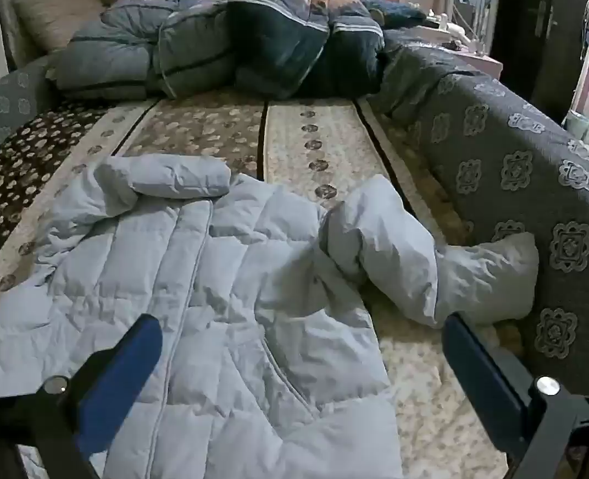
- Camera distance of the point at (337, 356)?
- About 14.5 in.
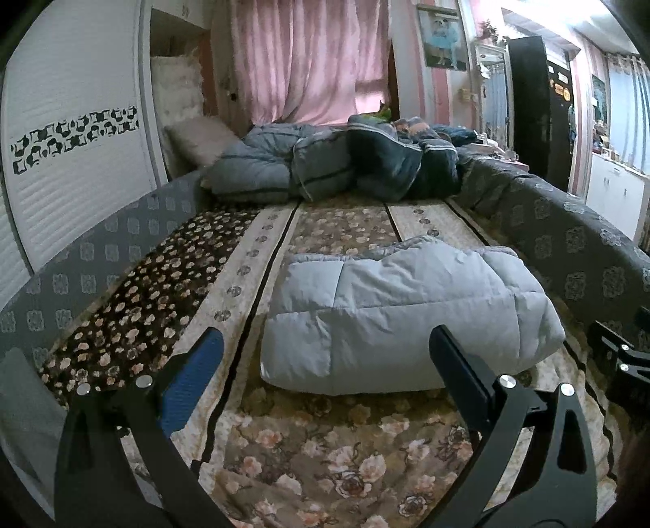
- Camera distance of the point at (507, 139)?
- About 72.2 in.
